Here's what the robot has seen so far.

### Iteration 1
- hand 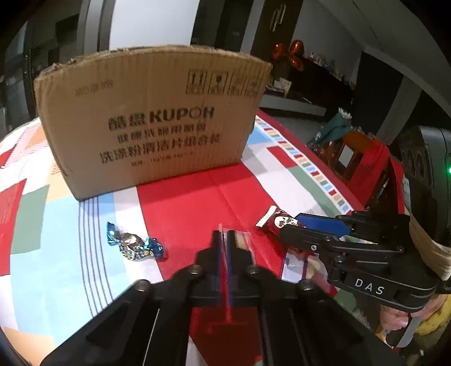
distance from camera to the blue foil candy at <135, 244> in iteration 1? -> 13.1 cm
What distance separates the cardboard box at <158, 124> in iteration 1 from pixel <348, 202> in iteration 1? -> 31.8 cm

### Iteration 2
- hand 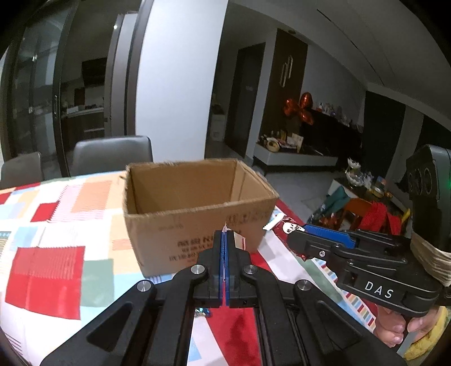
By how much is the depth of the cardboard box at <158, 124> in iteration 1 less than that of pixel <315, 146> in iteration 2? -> 273.8 cm
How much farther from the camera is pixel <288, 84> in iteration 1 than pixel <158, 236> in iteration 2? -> 186.6 cm
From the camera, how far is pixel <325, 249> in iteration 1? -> 10.3 cm
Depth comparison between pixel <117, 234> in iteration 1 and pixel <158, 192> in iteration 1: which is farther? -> pixel <158, 192> in iteration 1
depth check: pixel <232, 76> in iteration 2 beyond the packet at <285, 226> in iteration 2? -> yes
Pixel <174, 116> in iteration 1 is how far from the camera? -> 14.6 cm
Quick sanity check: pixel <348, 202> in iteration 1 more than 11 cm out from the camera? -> yes
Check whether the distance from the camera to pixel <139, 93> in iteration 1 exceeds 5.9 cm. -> yes
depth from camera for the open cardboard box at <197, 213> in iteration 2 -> 21.6 cm
